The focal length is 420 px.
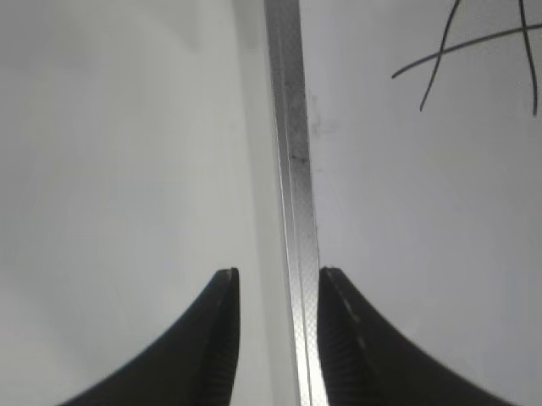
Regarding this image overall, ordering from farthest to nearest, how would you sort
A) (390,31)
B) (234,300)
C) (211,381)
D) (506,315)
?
1. (506,315)
2. (390,31)
3. (234,300)
4. (211,381)

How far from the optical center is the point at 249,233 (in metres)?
0.237

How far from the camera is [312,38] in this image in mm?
212

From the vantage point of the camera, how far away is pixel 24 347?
256 mm

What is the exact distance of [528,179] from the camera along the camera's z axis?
22.4 centimetres

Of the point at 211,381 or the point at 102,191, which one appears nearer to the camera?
the point at 211,381

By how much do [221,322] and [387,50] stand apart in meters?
0.173

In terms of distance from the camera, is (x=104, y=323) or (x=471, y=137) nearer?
(x=471, y=137)

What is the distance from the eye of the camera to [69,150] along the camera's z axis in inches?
9.08

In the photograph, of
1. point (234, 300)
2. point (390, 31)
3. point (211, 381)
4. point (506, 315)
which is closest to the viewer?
point (211, 381)

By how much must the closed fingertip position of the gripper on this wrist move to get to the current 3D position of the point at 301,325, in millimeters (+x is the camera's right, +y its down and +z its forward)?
(16, 48, 125)

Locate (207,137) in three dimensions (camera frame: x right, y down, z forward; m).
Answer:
(-0.035, -0.028, 0.226)

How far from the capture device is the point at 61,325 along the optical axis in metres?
0.252

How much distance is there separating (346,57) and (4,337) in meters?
0.258

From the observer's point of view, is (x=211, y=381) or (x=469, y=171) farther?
(x=469, y=171)

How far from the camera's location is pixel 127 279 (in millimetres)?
245

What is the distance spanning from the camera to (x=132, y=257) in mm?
242

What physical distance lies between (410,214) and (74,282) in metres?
0.197

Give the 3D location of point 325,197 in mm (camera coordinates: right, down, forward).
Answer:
(30, 5, 229)

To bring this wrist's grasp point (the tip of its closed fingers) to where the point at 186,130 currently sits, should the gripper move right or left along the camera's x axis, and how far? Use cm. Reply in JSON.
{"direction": "left", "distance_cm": 4.8}

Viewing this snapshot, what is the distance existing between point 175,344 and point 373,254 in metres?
0.173

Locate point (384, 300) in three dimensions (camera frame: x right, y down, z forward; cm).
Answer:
(6.5, 6.4, 24.1)

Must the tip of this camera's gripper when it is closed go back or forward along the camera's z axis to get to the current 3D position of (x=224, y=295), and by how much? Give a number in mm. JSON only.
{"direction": "back", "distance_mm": 23}

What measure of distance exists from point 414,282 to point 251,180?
0.358 ft

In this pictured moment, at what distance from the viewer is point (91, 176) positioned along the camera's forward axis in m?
0.233

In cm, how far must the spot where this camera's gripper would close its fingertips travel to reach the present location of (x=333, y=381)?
2.9

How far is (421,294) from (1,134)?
9.85 inches
